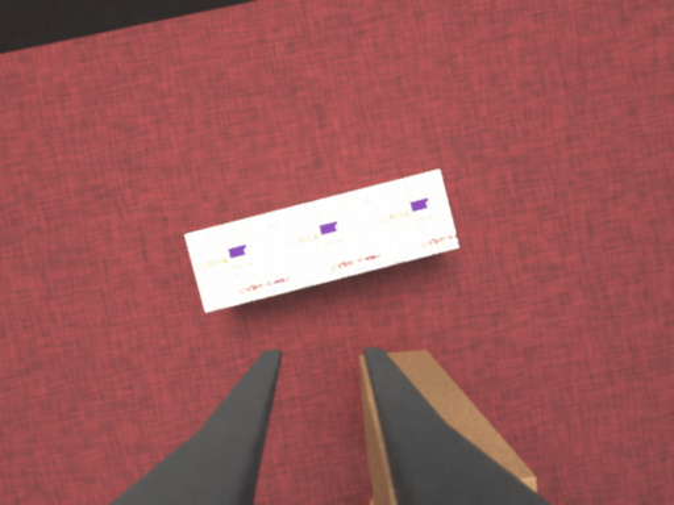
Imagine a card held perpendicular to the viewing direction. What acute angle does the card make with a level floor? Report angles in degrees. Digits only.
2
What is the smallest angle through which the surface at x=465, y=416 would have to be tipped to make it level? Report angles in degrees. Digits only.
90
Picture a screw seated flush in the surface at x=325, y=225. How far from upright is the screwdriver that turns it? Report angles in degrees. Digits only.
0
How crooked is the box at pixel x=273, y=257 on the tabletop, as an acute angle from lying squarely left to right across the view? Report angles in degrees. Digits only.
14
